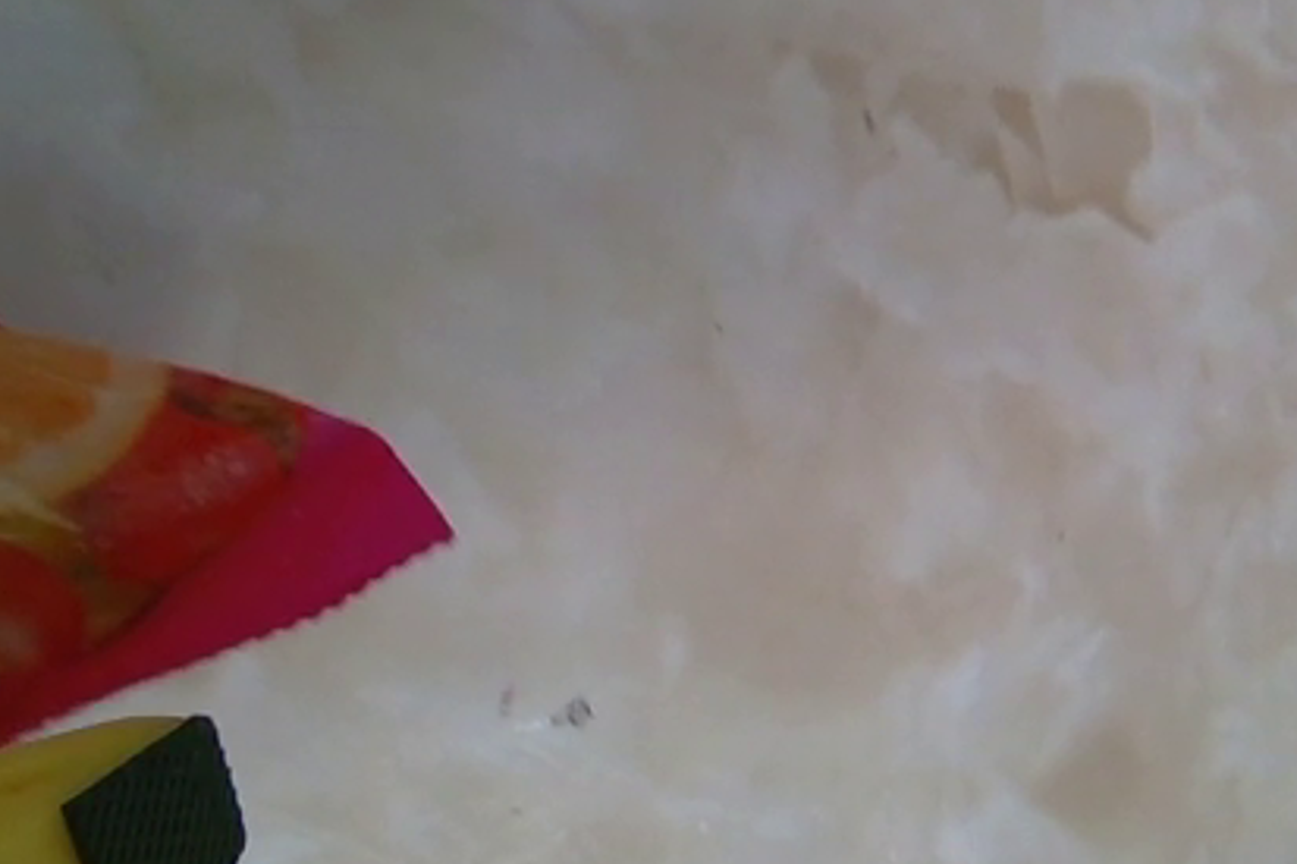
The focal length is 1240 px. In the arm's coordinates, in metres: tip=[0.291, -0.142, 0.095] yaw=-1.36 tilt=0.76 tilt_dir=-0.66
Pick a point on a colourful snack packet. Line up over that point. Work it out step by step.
Colourful snack packet: pixel (95, 516)
Spot straight below the gripper: (460, 601)
Error right in the picture ~ -0.045 m
Error up in the picture ~ 0.019 m
Picture right, in the arm's axes = (cos(yaw), sin(yaw)) = (cos(-1.36), sin(-1.36)) = (0.209, -0.978)
Picture up, in the arm's axes = (-sin(yaw), cos(yaw)) = (0.978, 0.209)
Move = error right * picture right + error up * picture up = -0.045 * (0.209, -0.978) + 0.019 * (0.978, 0.209) = (0.009, 0.048) m
New position = tip + move = (0.291, -0.142) + (0.009, 0.048) = (0.300, -0.094) m
Distance to move = sqrt(0.009**2 + 0.048**2) = 0.049 m
Lined up before moving (within 0.02 m)? 0.049 >= 0.02, so no
